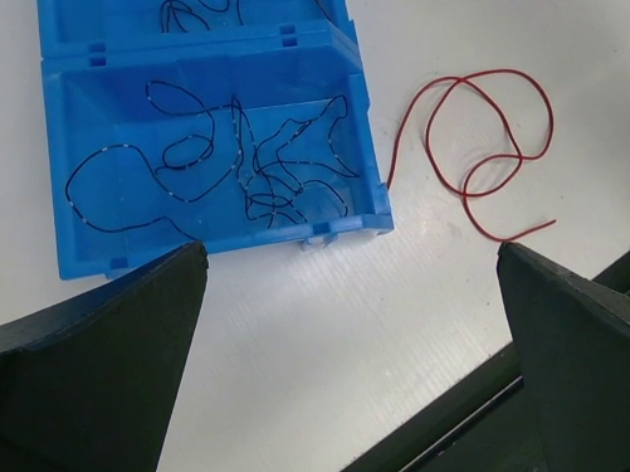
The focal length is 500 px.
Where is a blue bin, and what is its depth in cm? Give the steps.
Location: (243, 83)
Edges: (44, 82), (358, 55)
Size in the image = sqrt((358 - 44)**2 + (82 - 55)**2) = 315 px
Real size ~ 23.1 cm
Distance from the camera = focal length * real size / size in the image = 500 * 23.1 / 315 = 36.7 cm
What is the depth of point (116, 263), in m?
0.316
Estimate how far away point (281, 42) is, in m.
0.363
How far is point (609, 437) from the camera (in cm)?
8.4
